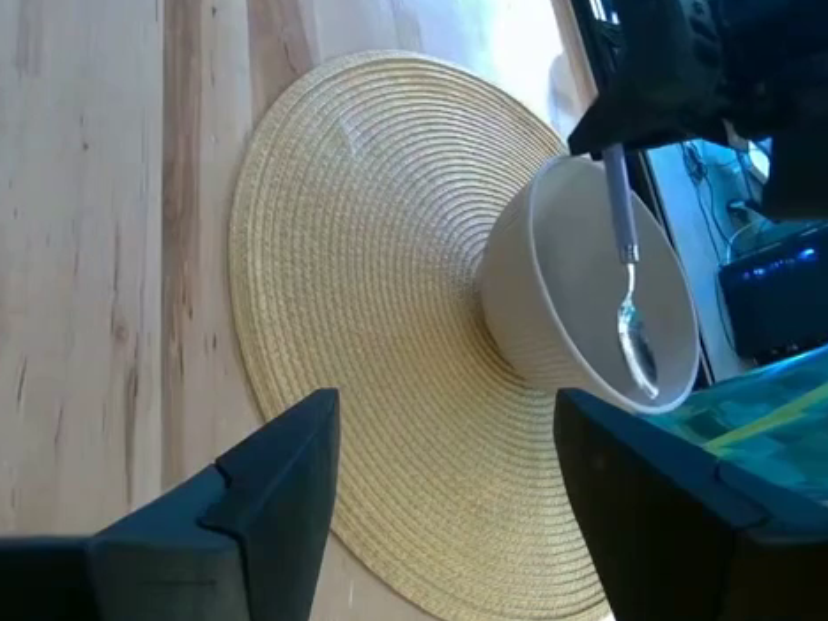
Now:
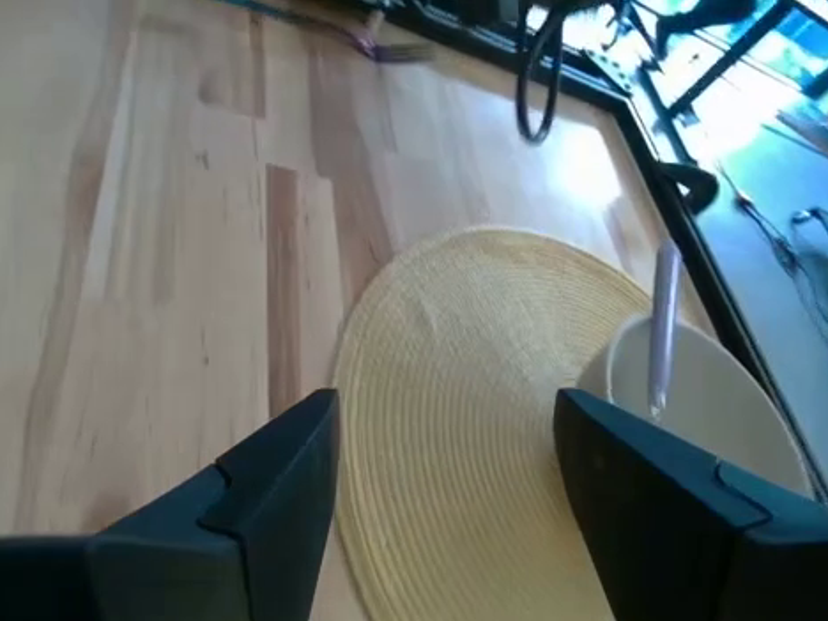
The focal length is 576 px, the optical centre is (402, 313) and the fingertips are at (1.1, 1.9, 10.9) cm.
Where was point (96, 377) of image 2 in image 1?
out of view
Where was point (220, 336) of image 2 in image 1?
[105, 122]
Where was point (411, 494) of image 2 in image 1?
[316, 308]
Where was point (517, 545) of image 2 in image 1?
[424, 368]
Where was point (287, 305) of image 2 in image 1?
[186, 100]
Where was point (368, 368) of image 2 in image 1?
[277, 180]
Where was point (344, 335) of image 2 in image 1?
[251, 142]
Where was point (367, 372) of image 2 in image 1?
[275, 184]
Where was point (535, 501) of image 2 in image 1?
[447, 330]
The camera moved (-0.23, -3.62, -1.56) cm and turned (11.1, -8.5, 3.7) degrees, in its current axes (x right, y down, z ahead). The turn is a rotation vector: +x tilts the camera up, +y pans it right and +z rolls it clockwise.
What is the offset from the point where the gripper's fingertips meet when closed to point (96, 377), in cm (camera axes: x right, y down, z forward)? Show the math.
In image 1: out of view, so can't triangulate
Depth: about 24.8 cm
Right of the camera = (x - centre x) * depth / focal length = (96 - 402) * 24.8 / 576 = -13.2 cm
Down from the camera = (y - centre y) * depth / focal length = (377 - 313) * 24.8 / 576 = 2.8 cm
From the fingertips = (right, down, depth) - fingertips = (-13.2, 2.8, 24.8) - (1.1, 1.9, 10.9) = (-14.3, 0.9, 13.9) cm
Would closing now pinch that exact spot? no
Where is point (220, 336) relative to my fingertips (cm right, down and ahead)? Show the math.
In image 1: (105, 122)
Lens distortion: small
With the camera's turn undone = (105, 122) rotated by (-11.1, 8.5, -3.7) degrees = (208, 262)
Shift in y = 262 - 336 = -74 px
Pixels from centre = 262 - 313 = -51 px
Depth = (focal length * move down - pixels from centre * move ahead) / shift = (576 * (-3.62) - (-51) * (-1.56)) / (-74) = (-2085.12 - 79.56) / (-74) = -2164.68 / (-74) = 29.3 cm
Right of the camera = (x - centre x) * depth / focal length = (220 - 402) * 29.3 / 576 = -9.3 cm
Down from the camera = (y - centre y) * depth / focal length = (336 - 313) * 29.3 / 576 = 1.2 cm
From the fingertips = (right, down, depth) - fingertips = (-9.3, 1.2, 29.3) - (1.1, 1.9, 10.9) = (-10.4, -0.7, 18.4) cm
Would closing now pinch that exact spot? no
